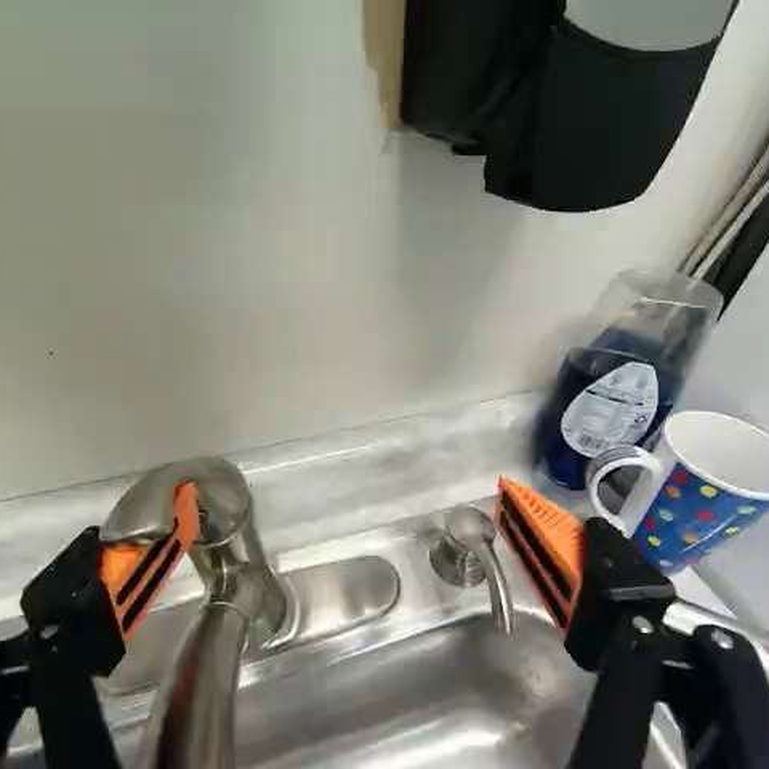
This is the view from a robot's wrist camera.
Grasp planning: width of the soap bottle?
[1] 42 millimeters
[2] 29 millimeters
[3] 62 millimeters
[4] 92 millimeters
4
Report the depth value at the soap bottle.
[1] 647 millimeters
[2] 297 millimeters
[3] 137 millimeters
2
Estimate the camera's range to the faucet at (196,745).
[1] 209 millimeters
[2] 122 millimeters
2
real length of the soap bottle?
[1] 100 millimeters
[2] 47 millimeters
[3] 213 millimeters
3
